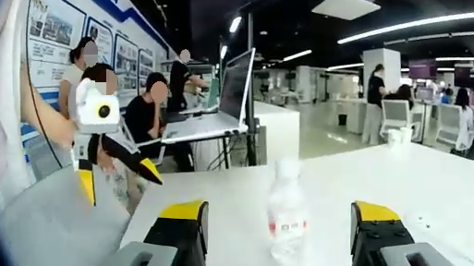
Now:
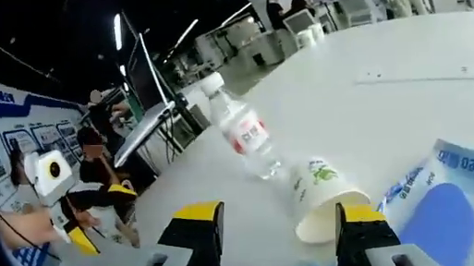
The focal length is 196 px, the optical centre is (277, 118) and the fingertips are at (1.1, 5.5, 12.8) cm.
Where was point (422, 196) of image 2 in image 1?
out of view
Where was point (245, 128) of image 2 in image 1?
[289, 221]
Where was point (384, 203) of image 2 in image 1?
out of view
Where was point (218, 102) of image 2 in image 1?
[282, 185]
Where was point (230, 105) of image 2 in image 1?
[289, 196]
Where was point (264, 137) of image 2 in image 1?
[299, 234]
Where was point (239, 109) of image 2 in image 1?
[295, 204]
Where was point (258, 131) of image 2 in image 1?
[297, 228]
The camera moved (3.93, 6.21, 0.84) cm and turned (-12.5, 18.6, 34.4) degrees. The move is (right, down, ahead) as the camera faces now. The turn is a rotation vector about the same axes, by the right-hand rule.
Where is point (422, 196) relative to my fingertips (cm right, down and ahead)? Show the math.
Match in image 1: out of view, so can't triangulate
Depth by eye ≈ 13.5 cm
Right of the camera ≈ 13.5 cm
Down from the camera ≈ 7.3 cm
Offset = (right, down, depth) − fingertips = (13.5, 7.3, 13.5) − (1.1, 5.5, 12.8) = (12.4, 1.8, 0.7) cm
Would the fingertips close on that exact spot? no
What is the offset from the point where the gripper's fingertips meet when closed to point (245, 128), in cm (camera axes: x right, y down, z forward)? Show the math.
Match in image 1: (289, 221)
Lens distortion: too large to triangulate
Depth by eye ≈ 25.2 cm
Right of the camera = (x − centre x) × depth ÷ focal length = (245 − 277) × 25.2 ÷ 196 = -4.1 cm
Down from the camera = (y − centre y) × depth ÷ focal length = (128 − 118) × 25.2 ÷ 196 = 1.3 cm
Offset = (right, down, depth) − fingertips = (-4.1, 1.3, 25.2) − (1.1, 5.5, 12.8) = (-5.2, -4.2, 12.4) cm
Would the fingertips close on that exact spot? no
